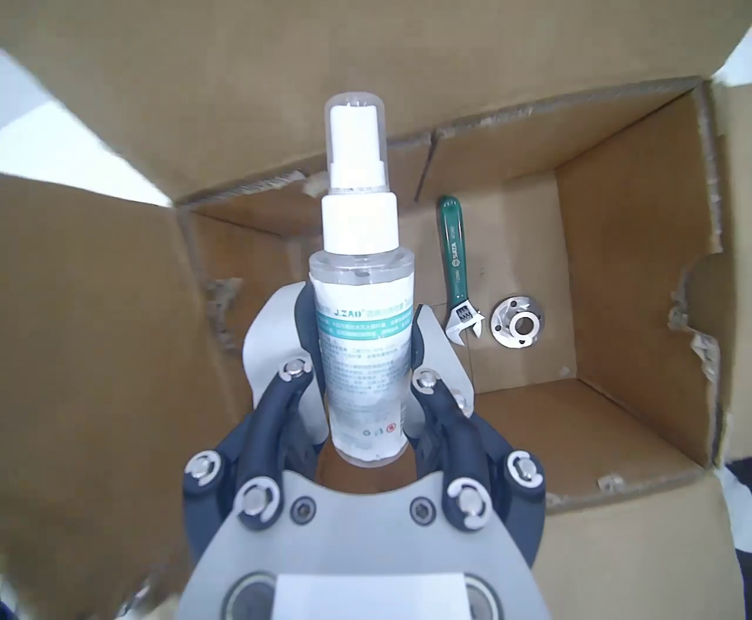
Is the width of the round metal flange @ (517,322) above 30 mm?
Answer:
yes
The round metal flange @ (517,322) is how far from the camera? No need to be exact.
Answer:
about 290 mm
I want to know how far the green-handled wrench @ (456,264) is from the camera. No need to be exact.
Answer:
about 285 mm
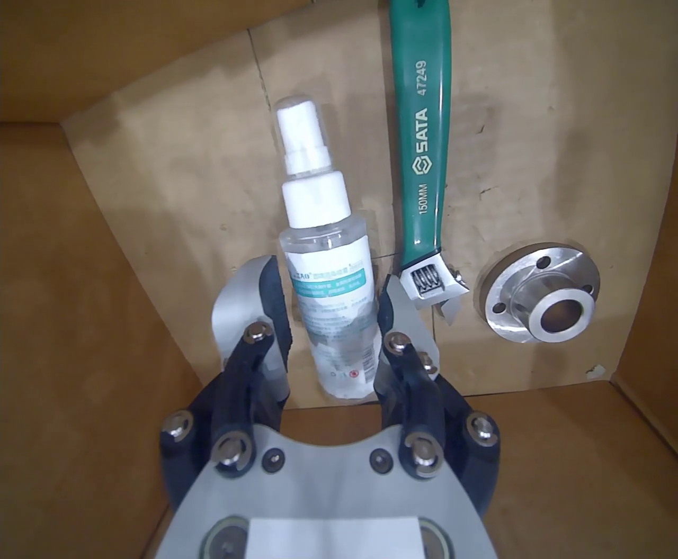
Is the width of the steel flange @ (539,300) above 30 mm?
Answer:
yes
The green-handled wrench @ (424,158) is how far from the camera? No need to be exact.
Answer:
about 100 mm
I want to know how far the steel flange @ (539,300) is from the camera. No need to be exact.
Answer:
about 109 mm
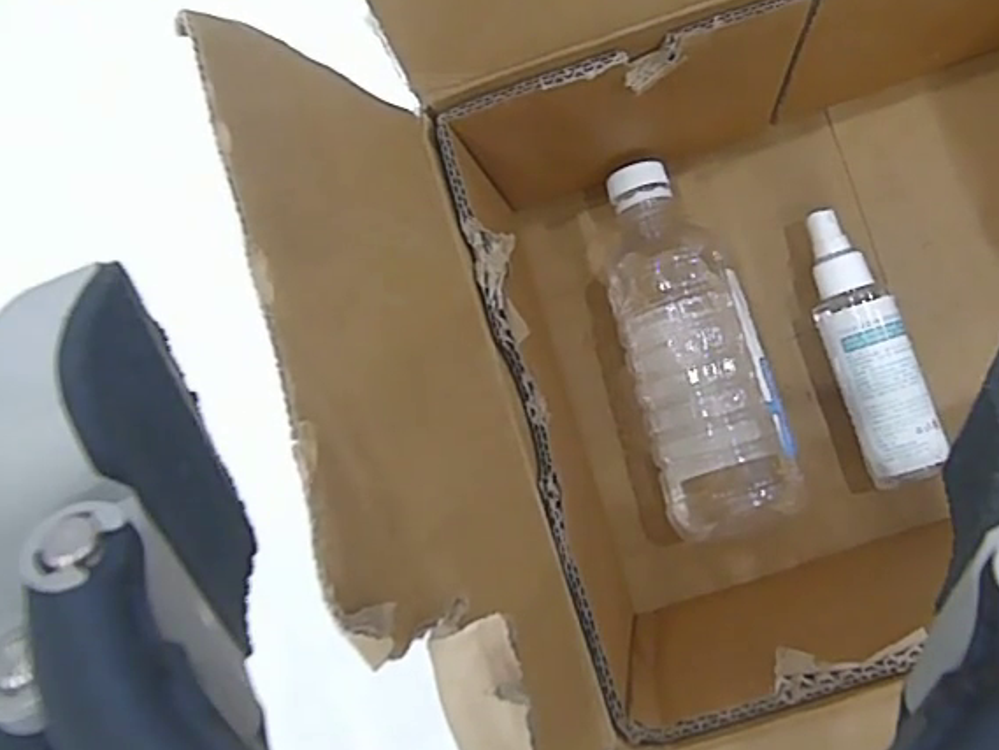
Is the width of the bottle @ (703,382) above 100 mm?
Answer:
no
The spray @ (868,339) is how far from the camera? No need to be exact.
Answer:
about 394 mm
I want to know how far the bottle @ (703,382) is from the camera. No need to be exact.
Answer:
about 391 mm
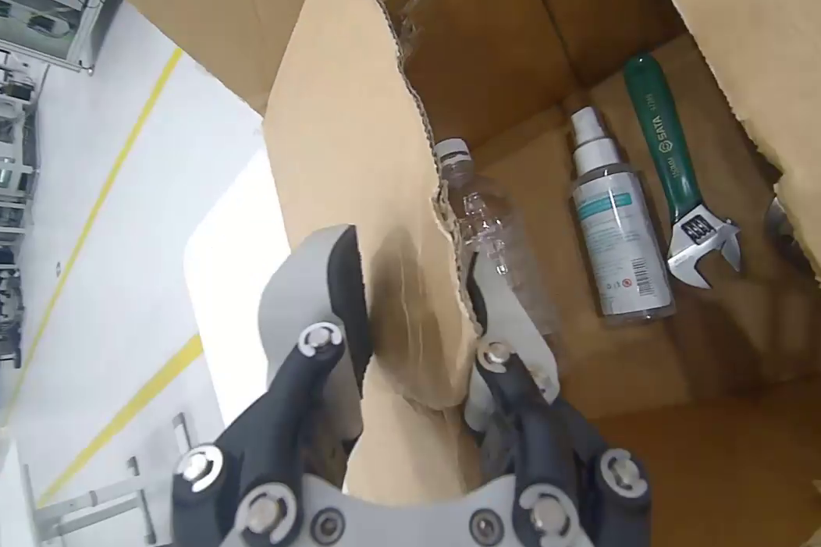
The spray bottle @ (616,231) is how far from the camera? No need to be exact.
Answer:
about 219 mm
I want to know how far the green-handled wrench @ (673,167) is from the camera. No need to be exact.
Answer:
about 218 mm
